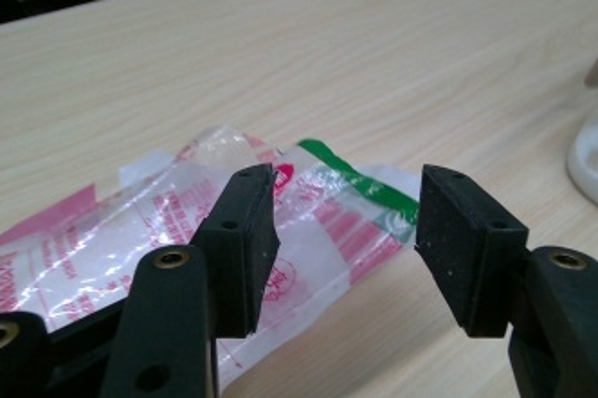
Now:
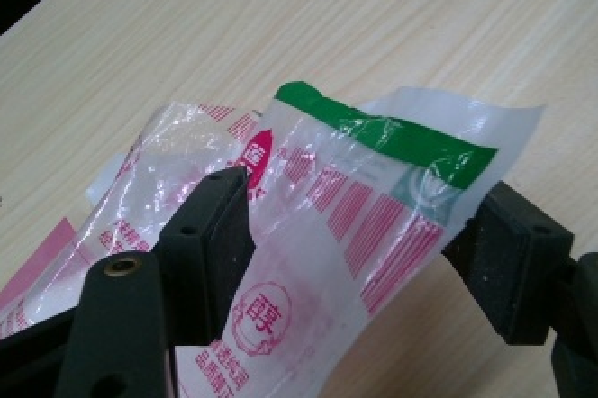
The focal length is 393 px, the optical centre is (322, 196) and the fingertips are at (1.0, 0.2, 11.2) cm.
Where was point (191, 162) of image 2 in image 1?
[229, 170]
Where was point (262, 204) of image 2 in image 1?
[279, 210]
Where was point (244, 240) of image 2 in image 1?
[271, 237]
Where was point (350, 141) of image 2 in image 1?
[348, 186]
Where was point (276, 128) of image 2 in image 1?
[297, 165]
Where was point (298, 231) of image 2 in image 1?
[304, 231]
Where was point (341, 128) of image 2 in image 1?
[344, 177]
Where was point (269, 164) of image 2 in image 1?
[288, 186]
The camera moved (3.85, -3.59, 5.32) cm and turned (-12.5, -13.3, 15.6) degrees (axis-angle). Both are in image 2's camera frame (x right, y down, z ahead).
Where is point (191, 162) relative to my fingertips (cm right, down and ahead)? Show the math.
Match in image 1: (229, 170)
Lens distortion: small
With the camera's turn undone = (229, 170) rotated by (12.5, 13.3, -15.6) degrees = (304, 98)
Parallax in x = 304 - 191 = 113 px
Pixels from centre = 304 - 322 = -18 px
Depth = (focal length × move right - pixels from centre × move ahead) / parallax = (393 × 3.85 - (-18) × 5.32) / 113 = (1513.05 - (-95.76)) / 113 = 1608.81 / 113 = 14.2 cm
Right of the camera = (x - centre x) × depth / focal length = (191 - 322) × 14.2 / 393 = -4.7 cm
Down from the camera = (y - centre y) × depth / focal length = (162 - 196) × 14.2 / 393 = -1.2 cm
Offset = (right, down, depth) - fingertips = (-4.7, -1.2, 14.2) - (1.0, 0.2, 11.2) = (-5.7, -1.4, 3.0) cm
Would the fingertips close on that exact spot? no
